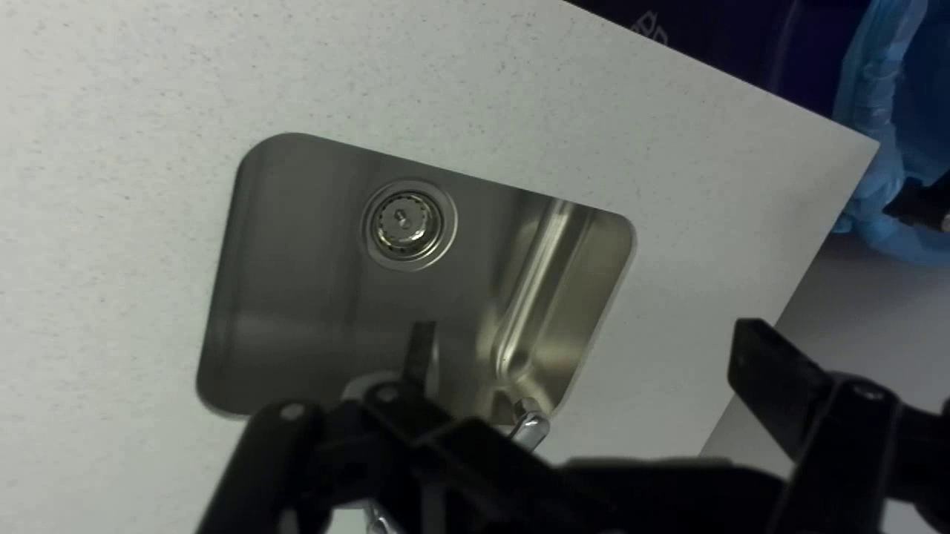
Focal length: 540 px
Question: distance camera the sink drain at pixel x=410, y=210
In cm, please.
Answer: roughly 63.8 cm

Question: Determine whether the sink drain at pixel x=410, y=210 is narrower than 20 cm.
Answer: yes

